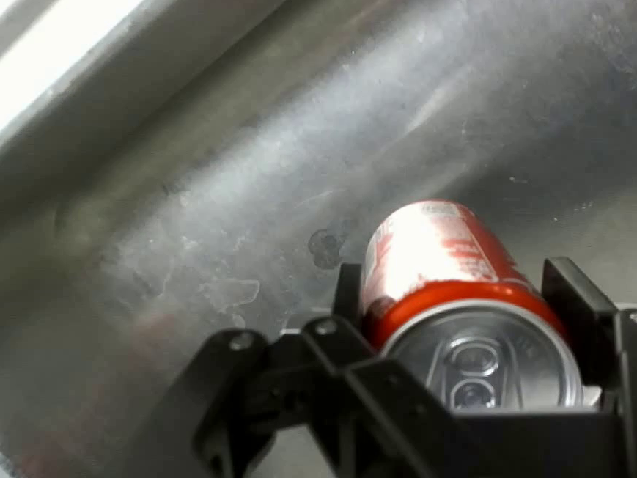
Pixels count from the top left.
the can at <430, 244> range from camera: 171 mm
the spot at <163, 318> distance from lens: 318 mm
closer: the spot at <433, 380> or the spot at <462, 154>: The spot at <433, 380>
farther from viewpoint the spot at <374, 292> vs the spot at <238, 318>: The spot at <238, 318>
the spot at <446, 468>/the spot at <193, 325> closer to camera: The spot at <446, 468>
